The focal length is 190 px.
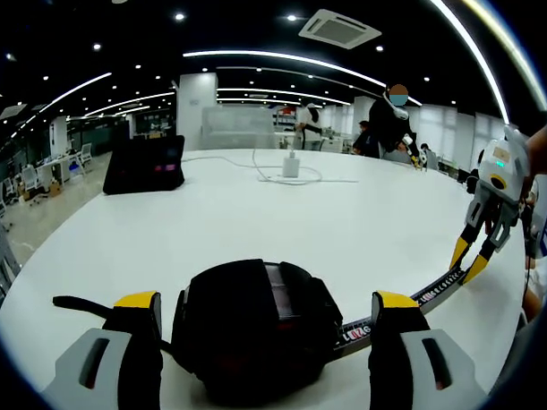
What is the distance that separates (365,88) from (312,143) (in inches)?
135.79

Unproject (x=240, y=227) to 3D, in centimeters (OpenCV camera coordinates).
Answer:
(-4.8, 3.3, 27.3)

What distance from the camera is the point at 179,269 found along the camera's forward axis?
181 mm

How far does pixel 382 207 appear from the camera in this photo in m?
0.38

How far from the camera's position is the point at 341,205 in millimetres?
372

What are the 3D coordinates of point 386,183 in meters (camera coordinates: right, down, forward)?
(0.400, -0.079, 0.585)

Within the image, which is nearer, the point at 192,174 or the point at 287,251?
the point at 287,251

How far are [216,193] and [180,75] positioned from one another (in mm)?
4907

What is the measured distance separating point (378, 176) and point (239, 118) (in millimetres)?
852

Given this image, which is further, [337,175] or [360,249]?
[337,175]

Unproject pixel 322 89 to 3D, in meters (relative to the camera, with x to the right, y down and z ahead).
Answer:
(1.509, -3.519, 4.894)

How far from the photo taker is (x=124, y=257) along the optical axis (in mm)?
179

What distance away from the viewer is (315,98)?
4970mm

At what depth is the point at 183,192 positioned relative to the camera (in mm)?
390

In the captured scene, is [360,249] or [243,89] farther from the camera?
[243,89]

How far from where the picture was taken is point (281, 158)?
0.81 metres

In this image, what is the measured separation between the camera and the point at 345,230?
28.0 centimetres

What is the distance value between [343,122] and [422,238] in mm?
5997

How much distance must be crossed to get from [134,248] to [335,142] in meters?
3.70

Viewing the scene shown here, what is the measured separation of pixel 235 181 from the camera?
0.47m

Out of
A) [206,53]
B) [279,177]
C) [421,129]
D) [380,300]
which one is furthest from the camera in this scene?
[421,129]

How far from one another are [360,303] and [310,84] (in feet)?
19.73

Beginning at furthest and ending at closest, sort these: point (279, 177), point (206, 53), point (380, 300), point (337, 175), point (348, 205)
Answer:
point (206, 53) > point (337, 175) > point (279, 177) > point (348, 205) > point (380, 300)
